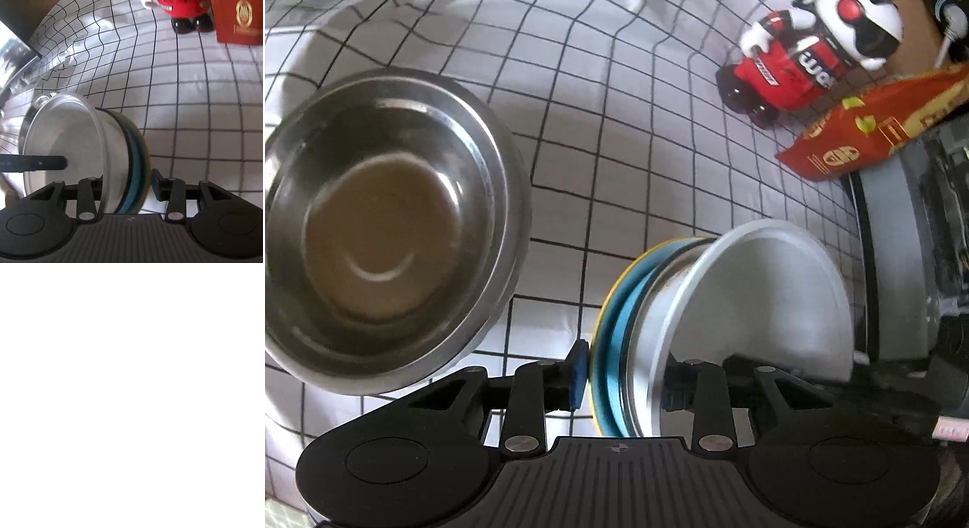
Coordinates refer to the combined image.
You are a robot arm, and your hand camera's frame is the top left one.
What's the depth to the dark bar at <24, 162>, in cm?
about 13.3 cm
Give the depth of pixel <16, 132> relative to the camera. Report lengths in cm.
about 47.7 cm
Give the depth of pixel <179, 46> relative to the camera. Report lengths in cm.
about 24.5 cm
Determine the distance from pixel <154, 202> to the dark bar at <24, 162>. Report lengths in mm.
about 170 mm
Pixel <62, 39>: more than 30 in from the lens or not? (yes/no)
no
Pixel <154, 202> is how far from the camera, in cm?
about 18.6 cm
